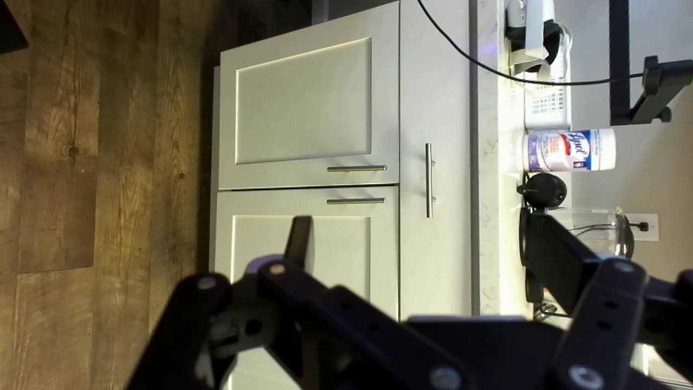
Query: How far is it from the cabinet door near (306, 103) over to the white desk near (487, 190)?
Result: I'd say 52.1 centimetres.
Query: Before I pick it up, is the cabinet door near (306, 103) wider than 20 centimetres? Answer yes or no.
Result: yes
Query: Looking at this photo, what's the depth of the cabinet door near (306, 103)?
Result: The depth is 104.2 centimetres.
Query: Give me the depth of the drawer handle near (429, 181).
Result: It's roughly 81.8 centimetres from the lens.
